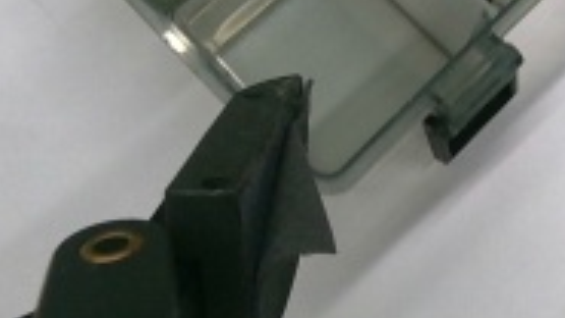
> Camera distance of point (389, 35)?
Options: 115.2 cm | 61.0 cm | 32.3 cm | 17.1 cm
17.1 cm
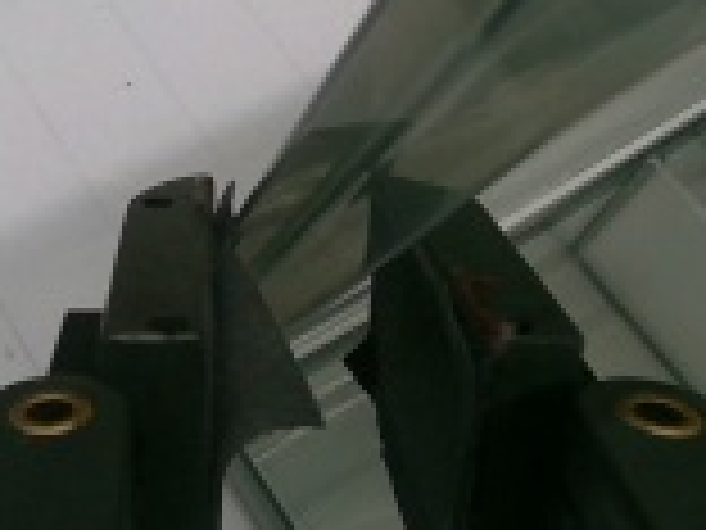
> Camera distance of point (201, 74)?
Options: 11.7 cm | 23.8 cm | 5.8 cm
23.8 cm
